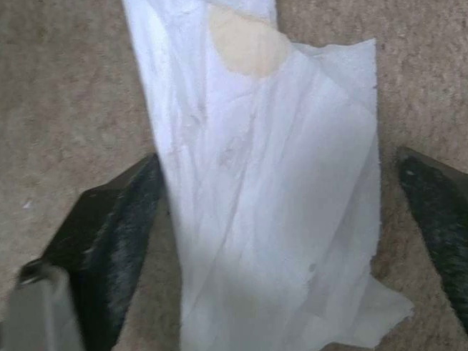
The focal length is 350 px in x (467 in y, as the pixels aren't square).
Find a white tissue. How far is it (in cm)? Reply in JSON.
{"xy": [272, 193], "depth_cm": 12.6}
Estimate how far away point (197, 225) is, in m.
0.128
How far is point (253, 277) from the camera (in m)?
0.123
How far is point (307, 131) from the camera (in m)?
0.127
